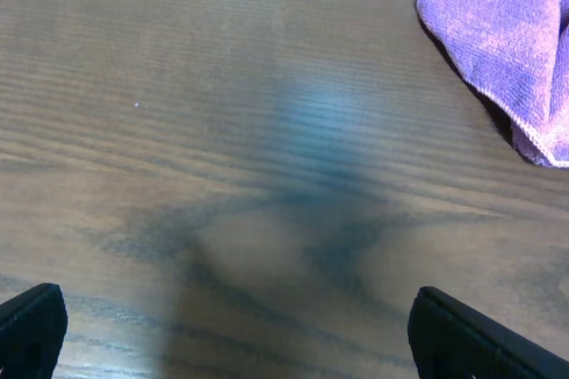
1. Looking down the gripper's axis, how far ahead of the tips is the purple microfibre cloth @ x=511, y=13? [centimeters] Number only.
19.1
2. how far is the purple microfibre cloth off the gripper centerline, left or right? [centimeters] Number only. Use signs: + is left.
-17.9
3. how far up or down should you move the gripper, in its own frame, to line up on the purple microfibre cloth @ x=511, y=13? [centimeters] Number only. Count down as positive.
-5.7
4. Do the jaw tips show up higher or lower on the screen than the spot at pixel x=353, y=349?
higher
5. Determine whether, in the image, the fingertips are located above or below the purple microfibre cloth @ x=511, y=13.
below
